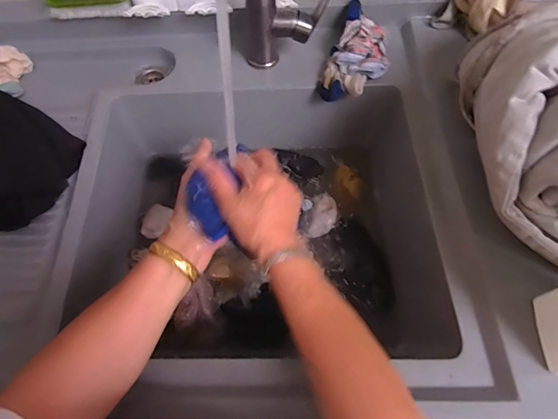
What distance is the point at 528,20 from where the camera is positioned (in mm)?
464

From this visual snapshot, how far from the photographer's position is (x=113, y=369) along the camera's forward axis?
346mm

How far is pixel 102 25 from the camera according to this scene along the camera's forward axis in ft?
1.984

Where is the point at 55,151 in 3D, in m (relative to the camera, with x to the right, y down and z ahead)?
(-0.323, -0.084, 0.529)

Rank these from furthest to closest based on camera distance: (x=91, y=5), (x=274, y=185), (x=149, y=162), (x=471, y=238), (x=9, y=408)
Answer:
(x=149, y=162) → (x=91, y=5) → (x=471, y=238) → (x=274, y=185) → (x=9, y=408)

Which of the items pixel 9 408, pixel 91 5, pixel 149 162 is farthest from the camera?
pixel 149 162

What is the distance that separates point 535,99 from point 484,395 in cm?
29.0

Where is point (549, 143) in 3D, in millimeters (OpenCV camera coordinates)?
(252, -63, 376)

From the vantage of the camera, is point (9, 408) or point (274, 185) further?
point (274, 185)

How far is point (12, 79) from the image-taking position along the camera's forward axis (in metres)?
0.611

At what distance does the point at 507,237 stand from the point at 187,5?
21.76 inches

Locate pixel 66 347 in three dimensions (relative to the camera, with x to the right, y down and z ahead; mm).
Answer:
(-185, 119, 327)

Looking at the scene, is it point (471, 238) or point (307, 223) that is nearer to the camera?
point (471, 238)

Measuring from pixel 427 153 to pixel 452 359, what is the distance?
10.14 inches

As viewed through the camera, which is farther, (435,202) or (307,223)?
(307,223)

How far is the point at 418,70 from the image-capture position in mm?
621

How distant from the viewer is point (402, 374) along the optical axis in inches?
16.61

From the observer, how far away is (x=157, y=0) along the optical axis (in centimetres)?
57.5

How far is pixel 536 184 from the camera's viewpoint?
39.3cm

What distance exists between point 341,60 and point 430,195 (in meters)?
0.235

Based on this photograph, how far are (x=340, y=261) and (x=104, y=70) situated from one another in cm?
52.7

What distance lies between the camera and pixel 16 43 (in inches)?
24.45

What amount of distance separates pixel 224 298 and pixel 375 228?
27.0 centimetres
